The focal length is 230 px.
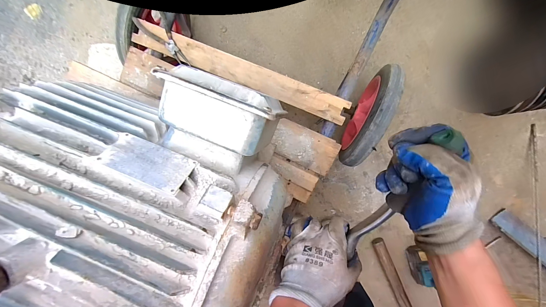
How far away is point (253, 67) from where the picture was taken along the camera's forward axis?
0.524 m

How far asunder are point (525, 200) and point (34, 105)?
3.833ft

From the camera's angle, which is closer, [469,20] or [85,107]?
[85,107]

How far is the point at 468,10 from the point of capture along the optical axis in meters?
0.670

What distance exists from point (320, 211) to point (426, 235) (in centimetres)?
60.0

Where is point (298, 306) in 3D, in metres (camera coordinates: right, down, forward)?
(0.031, 0.183, 0.281)

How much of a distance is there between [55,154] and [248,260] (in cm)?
23.8

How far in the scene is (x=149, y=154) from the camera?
0.862 feet

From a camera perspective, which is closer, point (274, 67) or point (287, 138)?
point (287, 138)

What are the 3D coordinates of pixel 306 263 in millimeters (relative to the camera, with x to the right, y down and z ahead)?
(45, 148, 313)

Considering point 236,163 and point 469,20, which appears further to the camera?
point 469,20

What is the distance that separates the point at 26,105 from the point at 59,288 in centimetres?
21.1

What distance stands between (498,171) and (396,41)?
52.2cm

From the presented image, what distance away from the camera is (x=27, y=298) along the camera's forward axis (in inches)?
8.97

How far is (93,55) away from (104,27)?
0.098 metres

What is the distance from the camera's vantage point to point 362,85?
0.744 metres

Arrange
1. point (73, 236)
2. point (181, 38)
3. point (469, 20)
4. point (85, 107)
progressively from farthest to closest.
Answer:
point (469, 20) → point (181, 38) → point (85, 107) → point (73, 236)

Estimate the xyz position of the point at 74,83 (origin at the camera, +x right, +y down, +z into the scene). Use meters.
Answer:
(-0.285, -0.101, 0.335)

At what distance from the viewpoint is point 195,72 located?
10.53 inches

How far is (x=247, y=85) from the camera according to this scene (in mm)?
534

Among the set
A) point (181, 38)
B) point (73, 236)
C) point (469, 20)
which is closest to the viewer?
point (73, 236)

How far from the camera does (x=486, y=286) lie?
22.3 cm

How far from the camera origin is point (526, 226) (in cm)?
72.5
